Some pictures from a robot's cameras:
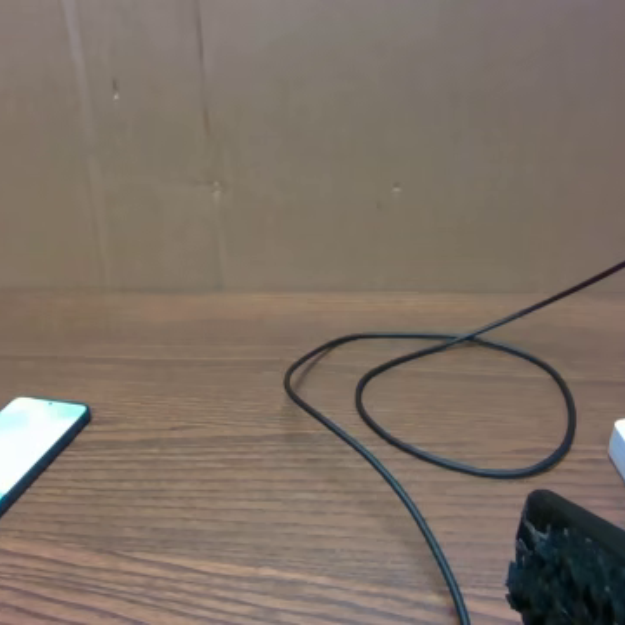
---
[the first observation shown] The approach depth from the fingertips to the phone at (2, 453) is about 25 centimetres.
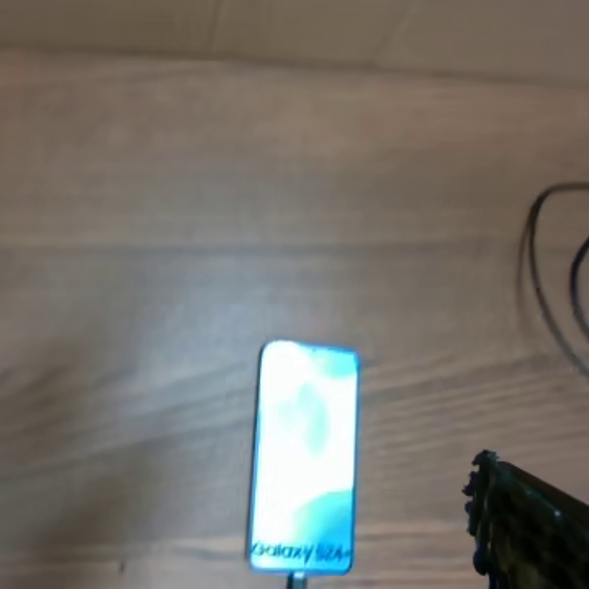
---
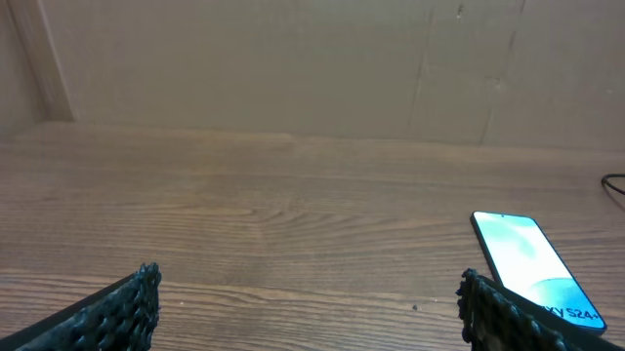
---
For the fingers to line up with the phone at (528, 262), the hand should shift 23 centimetres right.
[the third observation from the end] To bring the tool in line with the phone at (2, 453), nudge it left.
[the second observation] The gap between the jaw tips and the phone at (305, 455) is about 31 centimetres.
